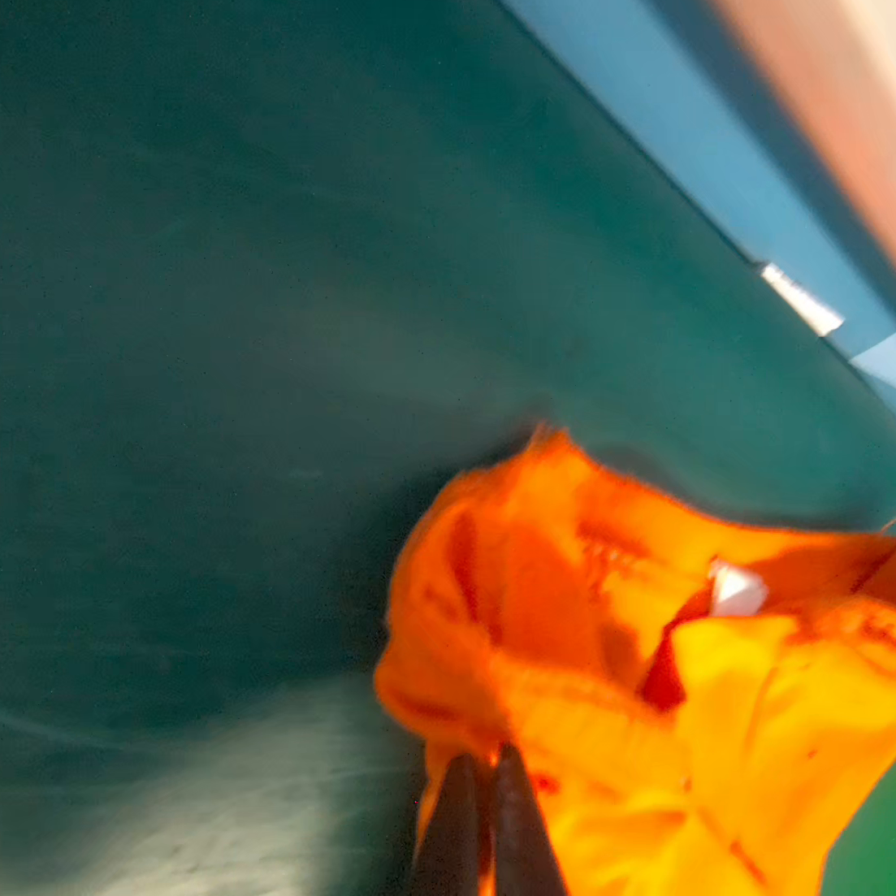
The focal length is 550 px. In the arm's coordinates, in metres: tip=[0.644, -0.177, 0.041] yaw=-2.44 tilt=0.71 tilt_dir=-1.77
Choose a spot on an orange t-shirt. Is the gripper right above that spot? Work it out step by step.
Orange t-shirt: pixel (710, 738)
Spot straight below the gripper: (480, 727)
Offset right in the image ≈ 0.089 m
Offset up in the image ≈ -0.040 m
Image right, in the arm's axes = (cos(yaw), sin(yaw)) = (cos(-2.44), sin(-2.44)) = (-0.764, -0.645)
Image up, in the arm's axes = (-sin(yaw), cos(yaw)) = (0.645, -0.764)
Move = offset right × image right + offset up × image up = 0.089 × (-0.764, -0.645) + (-0.040) × (0.645, -0.764) = (-0.094, -0.027) m
New position = tip + move = (0.644, -0.177) + (-0.094, -0.027) = (0.550, -0.204) m
Length of the move = √((-0.094)² + (-0.027)²) = 0.098 m
Lined up (within 0.02 m)? 0.098 ≥ 0.02, so no
